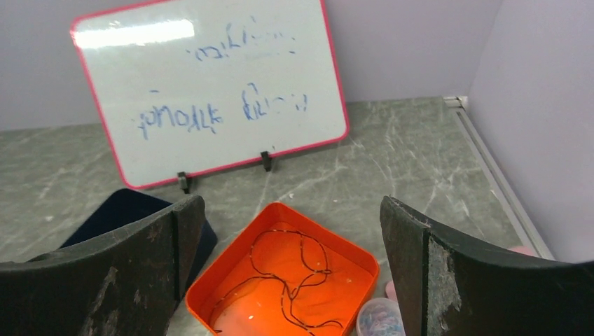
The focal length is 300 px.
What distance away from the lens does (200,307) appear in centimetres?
39.8

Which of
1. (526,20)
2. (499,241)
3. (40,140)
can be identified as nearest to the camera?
(499,241)

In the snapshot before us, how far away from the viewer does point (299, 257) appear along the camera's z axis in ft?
1.473

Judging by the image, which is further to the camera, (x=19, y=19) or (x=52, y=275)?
(x=19, y=19)

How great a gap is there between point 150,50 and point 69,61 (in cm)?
25.1

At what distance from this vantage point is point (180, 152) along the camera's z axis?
53.8cm

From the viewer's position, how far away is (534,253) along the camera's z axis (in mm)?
426

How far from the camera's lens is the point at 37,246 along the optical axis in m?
0.503

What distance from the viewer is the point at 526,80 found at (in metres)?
0.489

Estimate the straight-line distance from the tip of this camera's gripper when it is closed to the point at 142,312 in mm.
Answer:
76

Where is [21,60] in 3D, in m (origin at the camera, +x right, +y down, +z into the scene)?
(-0.576, -0.217, 0.616)

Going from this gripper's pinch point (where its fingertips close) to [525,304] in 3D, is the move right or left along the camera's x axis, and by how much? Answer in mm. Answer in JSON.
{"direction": "right", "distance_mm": 46}

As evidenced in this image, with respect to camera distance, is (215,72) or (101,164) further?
(101,164)

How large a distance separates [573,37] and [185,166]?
0.609 m

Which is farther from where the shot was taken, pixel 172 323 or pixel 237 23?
pixel 237 23

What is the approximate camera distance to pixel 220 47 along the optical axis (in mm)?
516

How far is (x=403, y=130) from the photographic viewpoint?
61.7 centimetres

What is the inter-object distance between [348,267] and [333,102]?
0.284 meters

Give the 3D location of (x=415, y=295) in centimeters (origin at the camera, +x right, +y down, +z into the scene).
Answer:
(3.9, 4.4, 10.3)

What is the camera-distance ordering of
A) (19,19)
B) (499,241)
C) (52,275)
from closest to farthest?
(52,275) < (499,241) < (19,19)

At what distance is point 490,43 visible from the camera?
0.579 m

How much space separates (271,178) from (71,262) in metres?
0.493

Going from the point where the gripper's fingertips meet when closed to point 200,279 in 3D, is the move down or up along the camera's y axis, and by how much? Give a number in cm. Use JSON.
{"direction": "down", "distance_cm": 12.4}

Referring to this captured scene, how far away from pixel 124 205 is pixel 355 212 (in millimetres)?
390

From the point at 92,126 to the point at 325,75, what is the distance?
57.5 centimetres

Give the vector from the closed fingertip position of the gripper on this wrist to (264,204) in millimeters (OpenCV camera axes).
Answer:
(-60, 46, 373)

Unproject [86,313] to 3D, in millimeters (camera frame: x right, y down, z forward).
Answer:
(-50, 34, 70)
